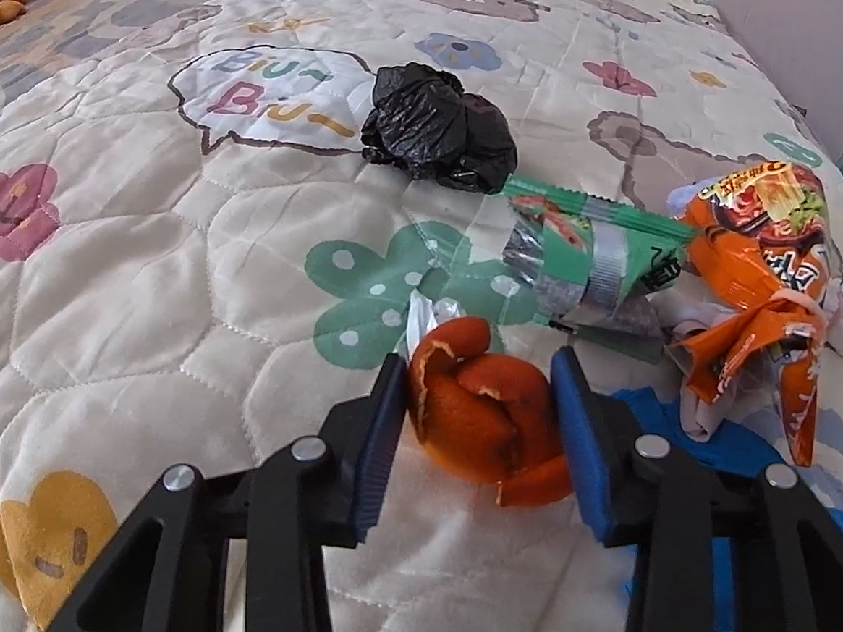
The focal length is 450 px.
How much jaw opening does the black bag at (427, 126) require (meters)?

0.074 meters

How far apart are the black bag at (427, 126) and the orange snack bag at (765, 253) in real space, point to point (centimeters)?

16.2 centimeters

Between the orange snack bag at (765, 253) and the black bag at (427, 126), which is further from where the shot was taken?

the black bag

